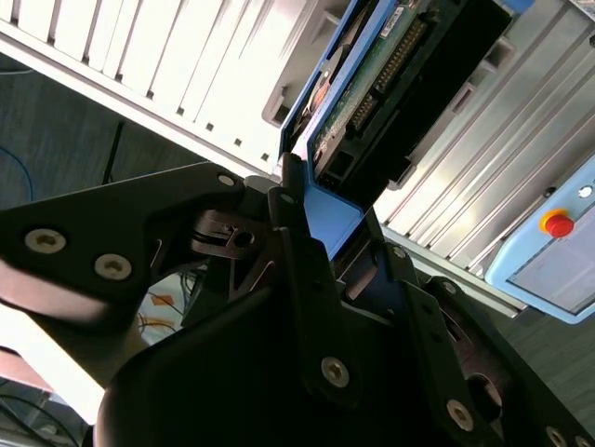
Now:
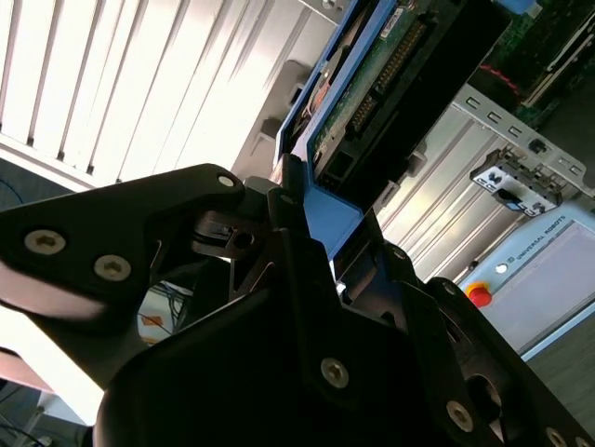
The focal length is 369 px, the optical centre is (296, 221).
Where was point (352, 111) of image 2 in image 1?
moved
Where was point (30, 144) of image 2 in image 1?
[50, 44]
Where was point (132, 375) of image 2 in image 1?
on the gripper
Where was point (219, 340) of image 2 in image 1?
on the gripper
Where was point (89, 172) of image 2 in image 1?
[118, 80]
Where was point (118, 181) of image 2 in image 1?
[150, 94]
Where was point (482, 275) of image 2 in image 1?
[561, 200]
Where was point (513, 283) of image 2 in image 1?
[594, 213]
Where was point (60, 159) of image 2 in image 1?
[85, 63]
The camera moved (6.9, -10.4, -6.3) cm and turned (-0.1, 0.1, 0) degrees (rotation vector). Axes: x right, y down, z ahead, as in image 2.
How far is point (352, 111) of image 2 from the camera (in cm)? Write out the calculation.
In image 1: it moved, so can't triangulate
Depth ≈ 13.6 cm
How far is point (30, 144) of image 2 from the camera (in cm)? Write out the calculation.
In image 1: (50, 44)
Lens distortion: small
With the camera's turn undone = (50, 44) rotated by (0.1, -0.1, 0) degrees = (49, 43)
Parallax in y = 43 - 144 = -101 px
Pixels from centre = 43 - 221 = -178 px
Depth = (focal length · move down - pixels from centre · move ahead) / parallax = (369 · (-10.4) - (-178) · (-6.3)) / (-101) = (-3837.6 - 1121.4) / (-101) = -4959 / (-101) = 49.1 cm
